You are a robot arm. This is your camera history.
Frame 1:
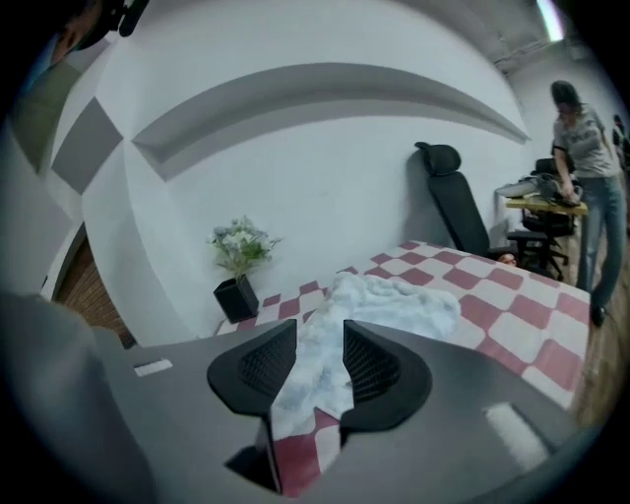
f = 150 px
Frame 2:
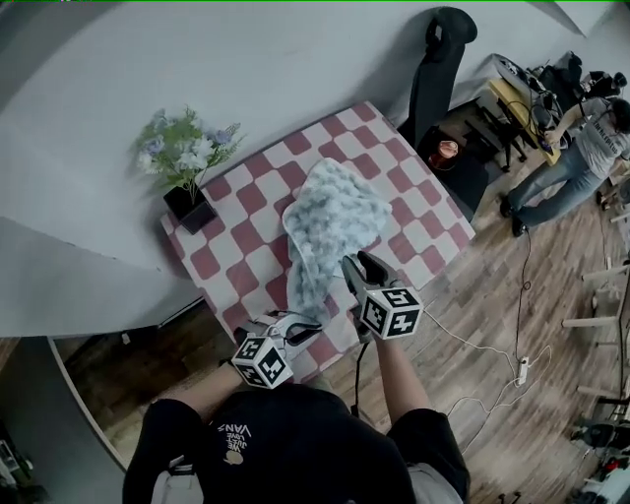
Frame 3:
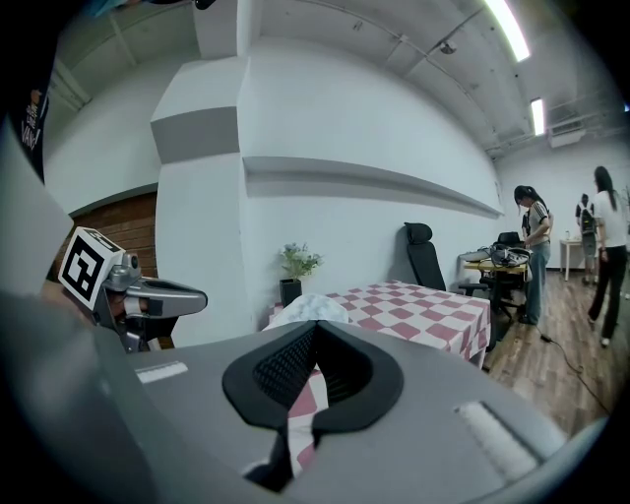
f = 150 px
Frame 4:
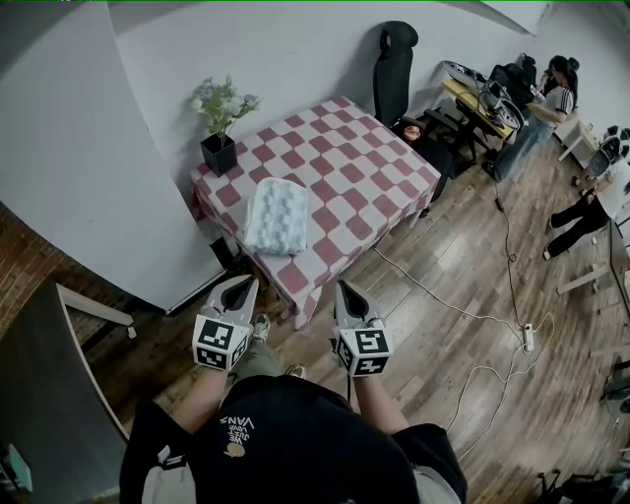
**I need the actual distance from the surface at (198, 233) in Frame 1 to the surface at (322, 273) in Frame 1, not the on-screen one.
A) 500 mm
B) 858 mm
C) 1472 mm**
A

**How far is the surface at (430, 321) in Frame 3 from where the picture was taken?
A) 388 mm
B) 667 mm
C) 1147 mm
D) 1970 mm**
A

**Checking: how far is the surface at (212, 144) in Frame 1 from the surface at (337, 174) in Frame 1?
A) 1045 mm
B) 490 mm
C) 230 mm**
B

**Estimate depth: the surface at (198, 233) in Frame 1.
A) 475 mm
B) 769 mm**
A

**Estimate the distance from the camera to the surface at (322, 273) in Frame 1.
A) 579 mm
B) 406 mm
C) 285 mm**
A

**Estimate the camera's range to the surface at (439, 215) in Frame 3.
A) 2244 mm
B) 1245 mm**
B

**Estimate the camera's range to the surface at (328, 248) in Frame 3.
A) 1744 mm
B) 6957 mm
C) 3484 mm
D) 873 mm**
D

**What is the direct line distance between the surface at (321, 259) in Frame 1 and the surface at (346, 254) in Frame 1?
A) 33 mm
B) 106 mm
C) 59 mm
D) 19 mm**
B

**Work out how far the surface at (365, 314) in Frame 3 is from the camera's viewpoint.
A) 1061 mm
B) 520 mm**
B

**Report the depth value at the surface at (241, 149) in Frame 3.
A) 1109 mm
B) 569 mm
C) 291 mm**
B

